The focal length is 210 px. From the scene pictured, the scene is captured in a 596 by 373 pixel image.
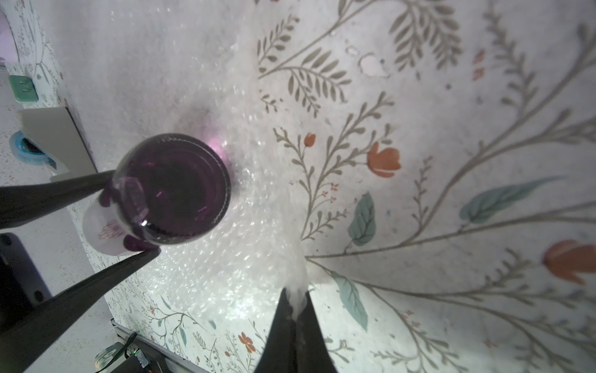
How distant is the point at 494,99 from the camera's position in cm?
5.9

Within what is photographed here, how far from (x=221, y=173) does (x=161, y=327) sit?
0.336 m

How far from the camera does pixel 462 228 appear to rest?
0.071 meters

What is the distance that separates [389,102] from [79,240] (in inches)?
32.61

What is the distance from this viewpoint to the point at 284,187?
11.0 cm

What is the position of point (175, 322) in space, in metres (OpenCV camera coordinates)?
(-0.156, 0.169, 0.270)

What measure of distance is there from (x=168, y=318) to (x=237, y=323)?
17.5 centimetres

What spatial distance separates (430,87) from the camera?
66 millimetres

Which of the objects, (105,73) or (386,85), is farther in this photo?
(105,73)

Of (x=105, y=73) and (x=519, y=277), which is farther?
(x=105, y=73)

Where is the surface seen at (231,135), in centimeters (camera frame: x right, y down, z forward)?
(-3.7, -2.6, 12.0)

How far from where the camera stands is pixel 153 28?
0.137 meters

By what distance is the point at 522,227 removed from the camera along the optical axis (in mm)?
62

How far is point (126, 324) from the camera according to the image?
18.97 inches

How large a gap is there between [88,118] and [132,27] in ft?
0.596

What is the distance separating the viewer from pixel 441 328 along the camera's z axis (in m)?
0.083

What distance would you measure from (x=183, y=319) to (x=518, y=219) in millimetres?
312

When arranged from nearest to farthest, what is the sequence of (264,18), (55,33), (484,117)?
1. (484,117)
2. (264,18)
3. (55,33)

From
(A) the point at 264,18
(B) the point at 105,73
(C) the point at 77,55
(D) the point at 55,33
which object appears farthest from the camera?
(D) the point at 55,33

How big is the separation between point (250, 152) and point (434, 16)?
0.300 ft

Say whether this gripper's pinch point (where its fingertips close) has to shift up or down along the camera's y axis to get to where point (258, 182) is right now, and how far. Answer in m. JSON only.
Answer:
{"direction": "up", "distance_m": 0.051}

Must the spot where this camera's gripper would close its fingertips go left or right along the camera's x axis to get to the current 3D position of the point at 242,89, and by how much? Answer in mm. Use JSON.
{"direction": "left", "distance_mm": 28}

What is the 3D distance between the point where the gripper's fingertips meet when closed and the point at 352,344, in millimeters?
46

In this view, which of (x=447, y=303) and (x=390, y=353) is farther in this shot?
(x=390, y=353)

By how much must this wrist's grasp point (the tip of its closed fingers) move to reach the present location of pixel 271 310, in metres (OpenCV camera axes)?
(-0.017, 0.032, 0.049)

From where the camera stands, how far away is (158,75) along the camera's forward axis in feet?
0.485

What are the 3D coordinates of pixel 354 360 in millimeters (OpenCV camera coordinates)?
(32, 91, 114)
